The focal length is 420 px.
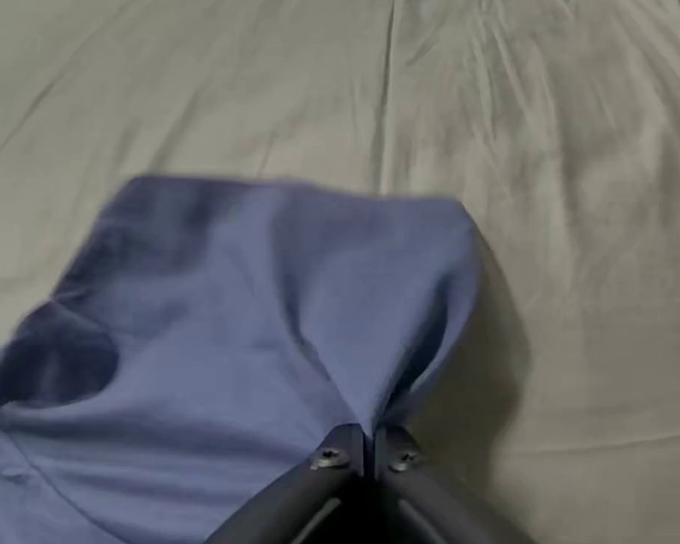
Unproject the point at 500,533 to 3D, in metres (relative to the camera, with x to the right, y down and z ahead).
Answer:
(0.027, 0.046, 0.061)

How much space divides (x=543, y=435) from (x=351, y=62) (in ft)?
0.793

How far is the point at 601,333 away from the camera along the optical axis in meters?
0.164

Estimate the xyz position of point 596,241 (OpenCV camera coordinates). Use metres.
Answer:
(0.129, -0.014, 0.187)

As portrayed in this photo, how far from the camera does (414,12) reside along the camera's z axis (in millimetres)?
296

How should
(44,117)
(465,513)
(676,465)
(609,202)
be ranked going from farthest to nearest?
(44,117)
(609,202)
(676,465)
(465,513)

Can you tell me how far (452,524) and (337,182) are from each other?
0.549ft

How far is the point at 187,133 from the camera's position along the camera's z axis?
22.4 centimetres

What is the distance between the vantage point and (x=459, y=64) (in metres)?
0.258

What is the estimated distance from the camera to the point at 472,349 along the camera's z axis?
0.164m

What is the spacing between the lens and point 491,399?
154 mm

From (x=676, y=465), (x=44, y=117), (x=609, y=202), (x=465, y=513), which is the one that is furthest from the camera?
(x=44, y=117)

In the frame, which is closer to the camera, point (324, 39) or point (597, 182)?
point (597, 182)

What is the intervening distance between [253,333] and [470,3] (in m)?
0.334

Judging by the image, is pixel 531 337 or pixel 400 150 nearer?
pixel 531 337

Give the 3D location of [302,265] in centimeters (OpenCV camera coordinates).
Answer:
(-1.5, -0.2, 16.4)

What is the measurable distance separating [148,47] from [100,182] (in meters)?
0.140

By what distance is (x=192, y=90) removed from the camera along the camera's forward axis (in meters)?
0.244

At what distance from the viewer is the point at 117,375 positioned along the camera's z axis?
0.499ft

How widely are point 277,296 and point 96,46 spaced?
0.960 feet

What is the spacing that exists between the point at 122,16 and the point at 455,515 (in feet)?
1.406

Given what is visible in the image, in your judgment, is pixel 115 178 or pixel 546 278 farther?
pixel 115 178

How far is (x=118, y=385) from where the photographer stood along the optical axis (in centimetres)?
14.8
